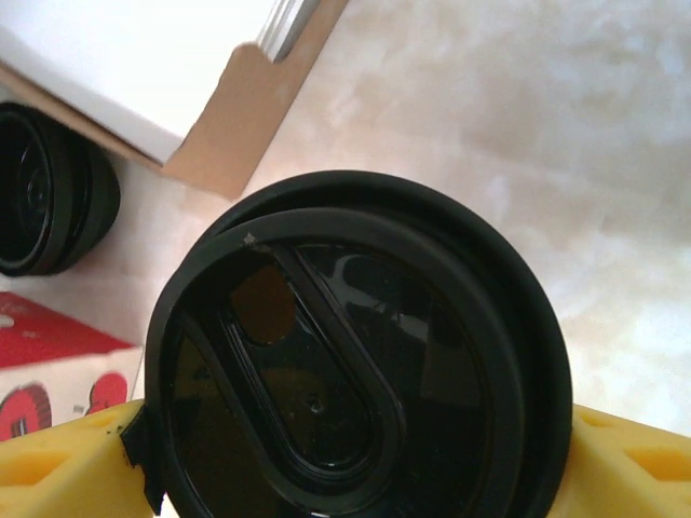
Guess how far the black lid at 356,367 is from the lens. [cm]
7.3 centimetres.

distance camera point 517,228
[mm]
180 millimetres.

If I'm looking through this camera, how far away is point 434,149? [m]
0.191 metres.

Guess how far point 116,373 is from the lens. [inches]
8.4 inches.

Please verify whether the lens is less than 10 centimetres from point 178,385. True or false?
True.

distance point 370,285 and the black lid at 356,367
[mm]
14 millimetres.

